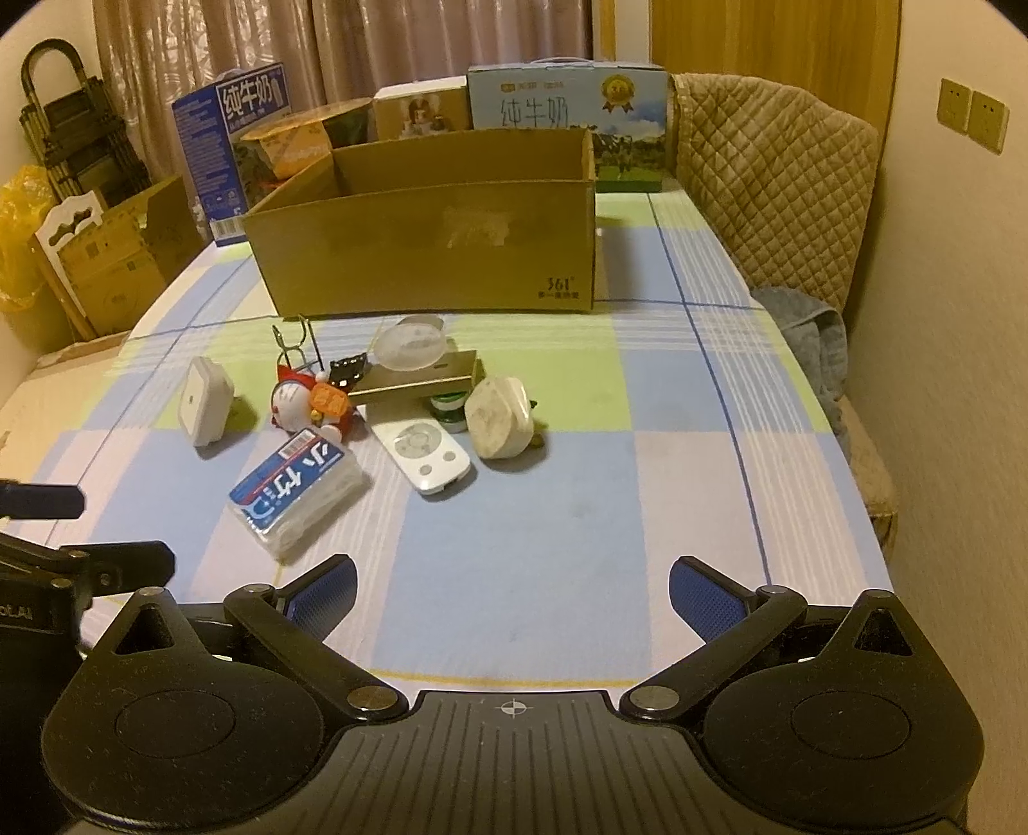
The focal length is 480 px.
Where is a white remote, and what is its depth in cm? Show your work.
Location: (412, 436)
Edge pixels: (393, 457), (437, 422)
Apparent span = sqrt((437 - 393)^2 + (457 - 422)^2) = 56 px
Real span: about 3.9 cm
Distance = focal length * real span / apparent span = 480 * 3.9 / 56 = 33.4 cm
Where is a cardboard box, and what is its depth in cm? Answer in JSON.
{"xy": [462, 218], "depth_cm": 36.4}
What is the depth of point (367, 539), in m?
0.28
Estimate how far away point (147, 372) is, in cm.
44.0
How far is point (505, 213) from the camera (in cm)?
35.8
